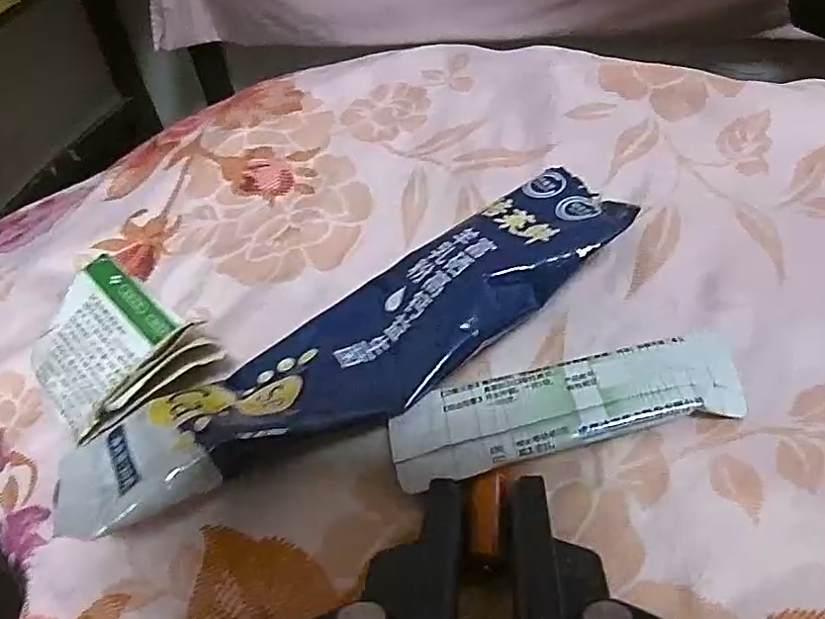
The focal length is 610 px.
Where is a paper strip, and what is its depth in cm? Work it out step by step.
Location: (572, 403)
Edge pixels: (390, 445), (736, 369)
Span in the image = sqrt((736 - 390)^2 + (445 - 369)^2) = 354 px
Physical span: about 7.9 cm
Depth = focal length * physical span / span in the image = 610 * 7.9 / 354 = 13.6 cm
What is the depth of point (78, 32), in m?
1.046
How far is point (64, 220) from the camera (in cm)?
22.3
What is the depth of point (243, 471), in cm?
12.9
